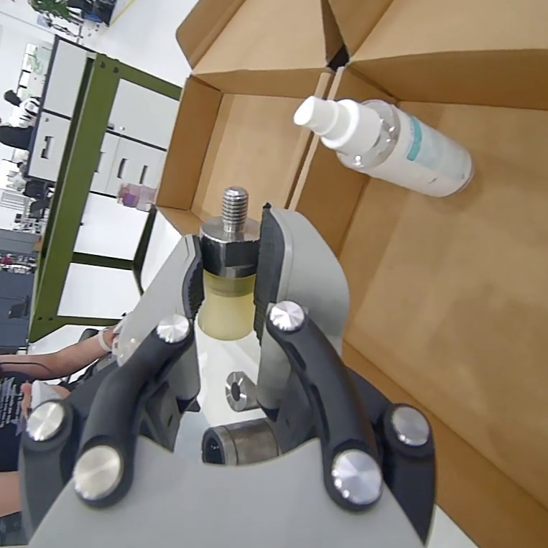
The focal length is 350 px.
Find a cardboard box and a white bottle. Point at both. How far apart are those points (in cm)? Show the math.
Cardboard box: pixel (535, 15), depth ≈ 15.3 cm
White bottle: pixel (382, 141), depth ≈ 17.8 cm
Gap in the image plane ≈ 9.1 cm
Depth gap = 17.8 - 15.3 = 2.5 cm
Distance = √(gap in the image plane² + depth gap²) = √(9.1² + 2.5²) = 9.4 cm
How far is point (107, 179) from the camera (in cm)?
206.7
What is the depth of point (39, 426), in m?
0.069
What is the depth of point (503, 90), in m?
0.192
